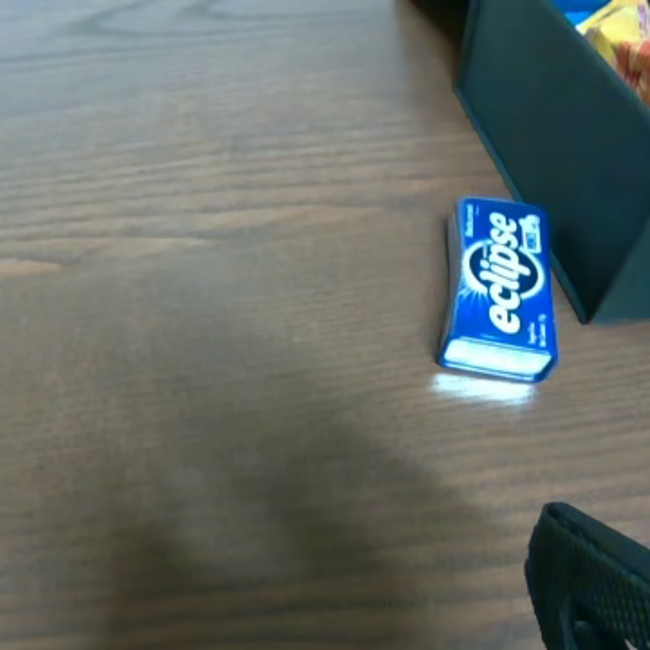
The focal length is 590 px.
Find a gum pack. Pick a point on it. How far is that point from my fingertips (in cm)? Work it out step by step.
Where the fingertips would meet: at (248, 533), depth: about 9.5 cm
Gum pack: at (502, 287), depth: about 22.2 cm
Ahead = object depth - fingertip depth = 22.2 - 9.5 = 12.7 cm
Right of the fingertips: about 9.5 cm
Down from the fingertips: about -4.8 cm
Distance = sqrt(ahead^2 + right^2 + down^2) = sqrt(12.7^2 + 9.5^2 + (-4.8)^2) = 16.6 cm
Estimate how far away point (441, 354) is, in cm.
22.3
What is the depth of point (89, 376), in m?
0.239
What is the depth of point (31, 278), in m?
0.276
